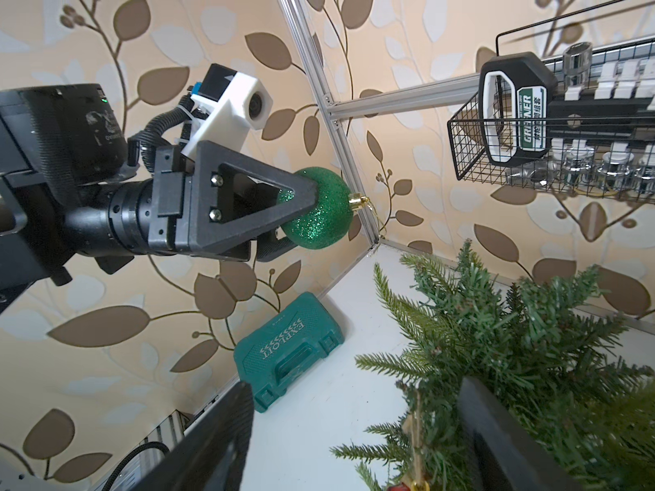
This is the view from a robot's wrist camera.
The estimated depth of the round green glitter bauble at column 319, row 212 from the camera is 182mm.
The distance from the camera to pixel column 514, row 118 comes out to 303mm.
Of the pair pixel column 45, row 228 and pixel column 268, row 357, the one farther out is pixel column 268, row 357.
The photo places pixel column 434, row 320 at a depth of 216mm.
Pixel column 532, row 134 has a depth from the camera of 302mm.
The distance between the lens and pixel column 606, row 75 is 228mm.
Seen from the camera, pixel column 486, row 284 lies at a depth of 203mm.
A string stretched from the round green glitter bauble at column 319, row 212 to pixel column 606, row 75 would measure 293mm.
